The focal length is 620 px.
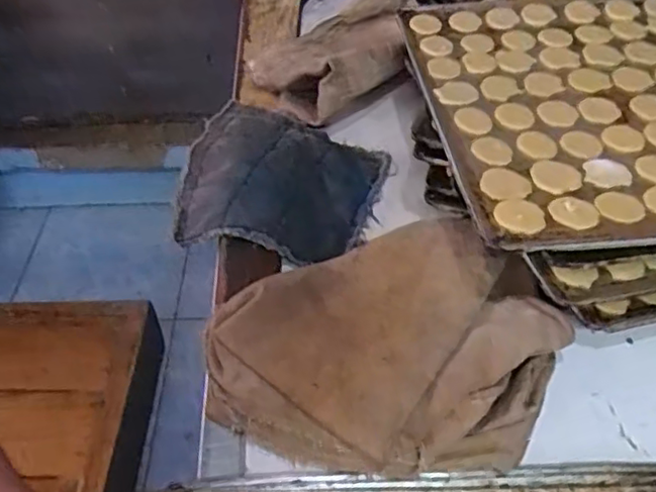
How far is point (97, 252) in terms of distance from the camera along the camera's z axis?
5.127ft

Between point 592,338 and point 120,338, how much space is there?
952mm

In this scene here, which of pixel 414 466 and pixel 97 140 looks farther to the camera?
pixel 97 140

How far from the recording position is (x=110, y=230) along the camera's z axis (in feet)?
5.27

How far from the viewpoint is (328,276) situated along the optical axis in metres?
0.49

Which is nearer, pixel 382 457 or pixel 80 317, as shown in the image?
pixel 382 457

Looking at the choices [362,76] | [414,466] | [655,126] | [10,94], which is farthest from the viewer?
[10,94]

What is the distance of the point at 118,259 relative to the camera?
154.5cm

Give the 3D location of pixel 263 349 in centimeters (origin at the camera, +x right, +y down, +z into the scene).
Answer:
(-4.6, 7.2, 43.5)

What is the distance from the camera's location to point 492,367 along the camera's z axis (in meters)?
0.42

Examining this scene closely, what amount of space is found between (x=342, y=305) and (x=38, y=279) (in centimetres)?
125.0

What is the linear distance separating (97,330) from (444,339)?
94.7 centimetres

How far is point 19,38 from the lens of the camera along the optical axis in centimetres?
137.4

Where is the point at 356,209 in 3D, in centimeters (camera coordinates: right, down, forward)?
(2.5, -3.3, 56.2)

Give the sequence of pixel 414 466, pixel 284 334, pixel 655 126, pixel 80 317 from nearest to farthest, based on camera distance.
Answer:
1. pixel 414 466
2. pixel 284 334
3. pixel 655 126
4. pixel 80 317

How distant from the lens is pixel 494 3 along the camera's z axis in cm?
63.0

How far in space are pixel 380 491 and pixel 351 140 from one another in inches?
14.86

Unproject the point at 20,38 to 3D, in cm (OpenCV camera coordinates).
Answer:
(-68.8, -46.3, 137.3)

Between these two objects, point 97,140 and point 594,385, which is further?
point 97,140

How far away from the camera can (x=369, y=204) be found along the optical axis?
0.57m

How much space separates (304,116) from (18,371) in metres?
0.83

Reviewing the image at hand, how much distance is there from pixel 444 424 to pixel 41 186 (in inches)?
59.19

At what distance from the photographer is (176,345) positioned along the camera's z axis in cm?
135.4
